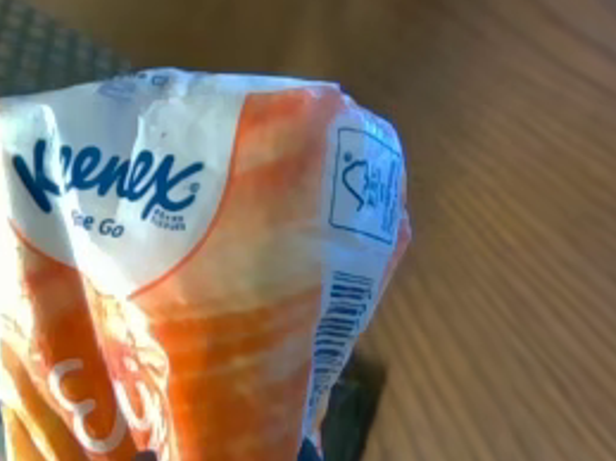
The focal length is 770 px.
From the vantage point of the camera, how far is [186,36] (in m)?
0.93

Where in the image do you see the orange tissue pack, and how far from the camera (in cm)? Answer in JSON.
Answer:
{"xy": [160, 348], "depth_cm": 8.1}

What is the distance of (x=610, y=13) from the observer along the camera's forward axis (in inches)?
13.14

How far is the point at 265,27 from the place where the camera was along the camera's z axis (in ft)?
2.36

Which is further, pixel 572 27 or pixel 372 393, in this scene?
pixel 372 393

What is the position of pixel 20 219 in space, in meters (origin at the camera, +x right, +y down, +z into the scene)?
(-0.036, -0.001, 0.094)

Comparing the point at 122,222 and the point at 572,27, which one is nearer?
the point at 122,222

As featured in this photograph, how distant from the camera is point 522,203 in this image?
343mm

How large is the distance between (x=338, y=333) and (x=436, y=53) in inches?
14.89

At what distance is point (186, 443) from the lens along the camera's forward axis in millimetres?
80

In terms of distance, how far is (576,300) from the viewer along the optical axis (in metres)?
0.30

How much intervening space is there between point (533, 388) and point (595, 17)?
15.6 cm

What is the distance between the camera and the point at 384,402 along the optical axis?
0.38 meters

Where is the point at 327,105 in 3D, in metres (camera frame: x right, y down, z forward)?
(0.002, -0.013, 0.082)

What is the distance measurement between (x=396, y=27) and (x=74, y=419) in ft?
1.40

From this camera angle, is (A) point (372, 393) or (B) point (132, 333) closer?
(B) point (132, 333)

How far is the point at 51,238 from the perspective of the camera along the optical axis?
0.09 metres

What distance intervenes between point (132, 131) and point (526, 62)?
31.7cm
